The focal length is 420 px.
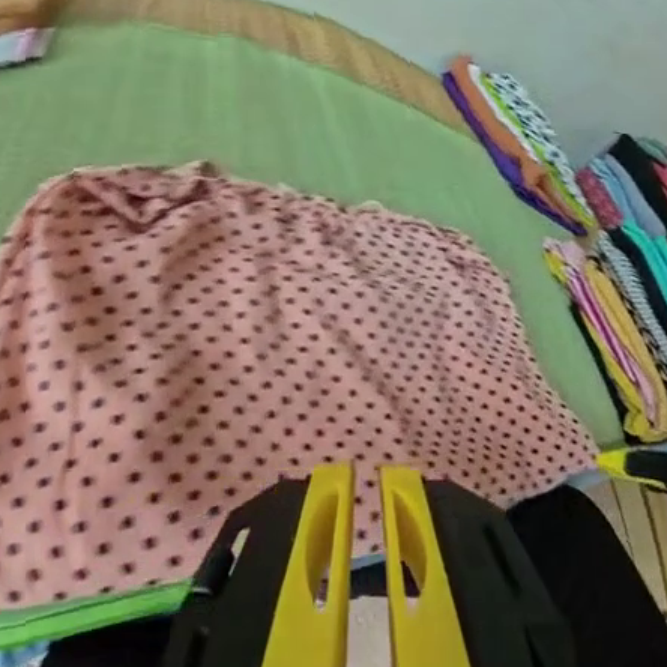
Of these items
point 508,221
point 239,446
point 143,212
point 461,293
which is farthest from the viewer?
point 508,221

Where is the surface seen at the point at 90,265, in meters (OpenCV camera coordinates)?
(-0.204, -0.071, 0.341)

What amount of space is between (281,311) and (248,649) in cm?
38.2

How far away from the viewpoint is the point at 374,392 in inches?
16.97

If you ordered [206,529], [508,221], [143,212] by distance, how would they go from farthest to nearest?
[508,221]
[143,212]
[206,529]

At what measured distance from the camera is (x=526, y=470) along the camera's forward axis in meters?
0.47

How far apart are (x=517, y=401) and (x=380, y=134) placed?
609 mm

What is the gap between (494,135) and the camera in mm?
1138

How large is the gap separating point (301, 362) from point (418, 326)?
183 mm

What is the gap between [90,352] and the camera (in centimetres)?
29.7

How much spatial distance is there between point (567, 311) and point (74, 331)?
0.94m

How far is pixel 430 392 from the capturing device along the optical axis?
47.4cm

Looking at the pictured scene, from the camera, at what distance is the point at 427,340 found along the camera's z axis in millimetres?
521

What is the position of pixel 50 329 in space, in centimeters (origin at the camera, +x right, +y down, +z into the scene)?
(-21.4, -1.8, 29.1)

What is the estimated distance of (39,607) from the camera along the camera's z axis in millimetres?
204

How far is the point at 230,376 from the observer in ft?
1.18

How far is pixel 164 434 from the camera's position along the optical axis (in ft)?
0.96

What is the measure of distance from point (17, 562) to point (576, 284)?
1.05 m

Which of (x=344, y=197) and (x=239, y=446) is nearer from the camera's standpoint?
(x=239, y=446)

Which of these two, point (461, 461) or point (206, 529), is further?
point (461, 461)

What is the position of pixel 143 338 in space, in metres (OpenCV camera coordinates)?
(-0.152, -0.003, 0.331)

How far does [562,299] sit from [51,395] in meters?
0.98
